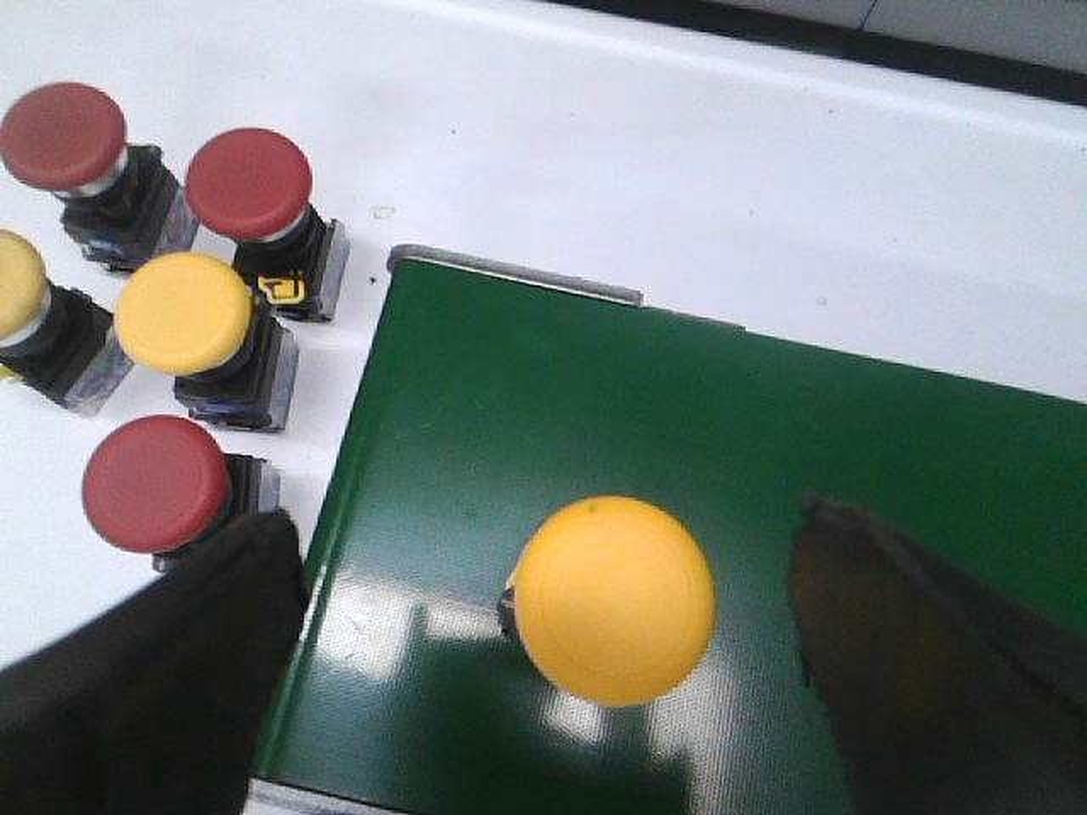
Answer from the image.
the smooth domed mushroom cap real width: 40 millimeters
